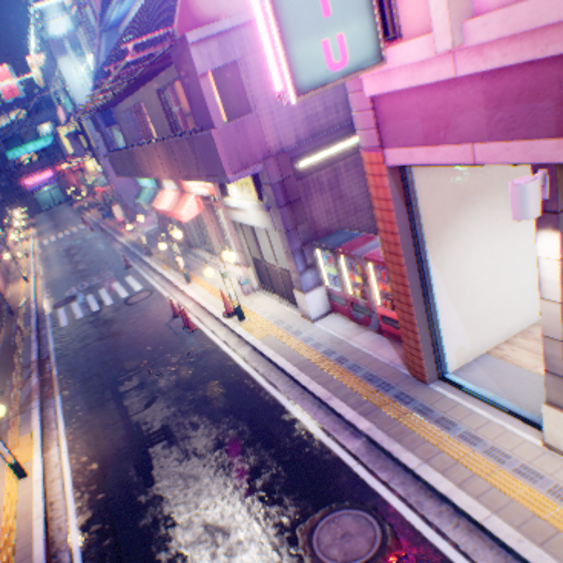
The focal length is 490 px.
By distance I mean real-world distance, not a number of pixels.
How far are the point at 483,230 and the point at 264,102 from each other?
5767 mm

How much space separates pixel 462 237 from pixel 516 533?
16.4 ft

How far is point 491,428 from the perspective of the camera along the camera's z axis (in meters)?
8.12

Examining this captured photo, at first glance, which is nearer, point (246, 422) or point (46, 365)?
point (246, 422)

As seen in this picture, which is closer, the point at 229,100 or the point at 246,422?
the point at 246,422

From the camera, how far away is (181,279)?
2118cm

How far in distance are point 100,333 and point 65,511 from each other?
1018cm

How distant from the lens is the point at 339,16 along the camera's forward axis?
252 inches

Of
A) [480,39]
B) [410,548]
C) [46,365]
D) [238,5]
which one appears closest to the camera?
[480,39]

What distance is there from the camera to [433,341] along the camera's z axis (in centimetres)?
939

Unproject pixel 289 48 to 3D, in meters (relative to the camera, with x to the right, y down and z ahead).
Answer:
(0.05, -2.60, 6.18)

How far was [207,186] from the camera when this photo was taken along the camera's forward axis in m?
17.1

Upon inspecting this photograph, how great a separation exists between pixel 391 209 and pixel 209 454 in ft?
19.7

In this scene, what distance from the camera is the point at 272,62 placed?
6259 millimetres

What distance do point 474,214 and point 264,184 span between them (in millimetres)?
5280

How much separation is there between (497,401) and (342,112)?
7.87 meters

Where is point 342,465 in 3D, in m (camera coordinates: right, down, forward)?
(1.09, 3.34, 8.54)

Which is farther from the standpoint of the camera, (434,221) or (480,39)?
(434,221)

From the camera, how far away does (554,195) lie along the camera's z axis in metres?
5.89

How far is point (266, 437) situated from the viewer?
988cm

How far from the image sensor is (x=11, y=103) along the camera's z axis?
7719 centimetres

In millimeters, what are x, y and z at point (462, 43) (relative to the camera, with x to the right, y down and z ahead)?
(1889, -2455, 5916)

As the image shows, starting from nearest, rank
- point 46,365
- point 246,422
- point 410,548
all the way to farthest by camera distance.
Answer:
point 410,548, point 246,422, point 46,365
